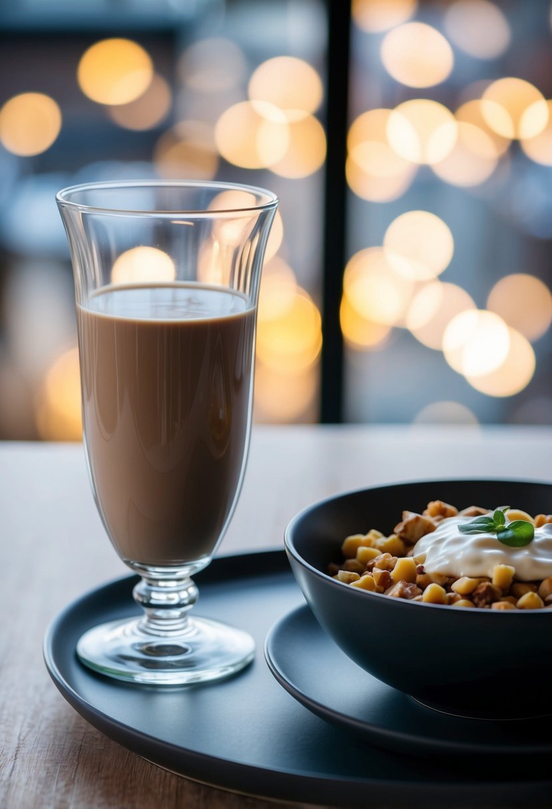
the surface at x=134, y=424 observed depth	51.7 centimetres
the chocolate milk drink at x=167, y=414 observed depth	51.7 centimetres
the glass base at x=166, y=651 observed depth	52.9 centimetres
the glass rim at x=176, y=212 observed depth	50.4 centimetres
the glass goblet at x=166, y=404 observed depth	51.5 centimetres
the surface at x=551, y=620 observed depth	42.8 centimetres
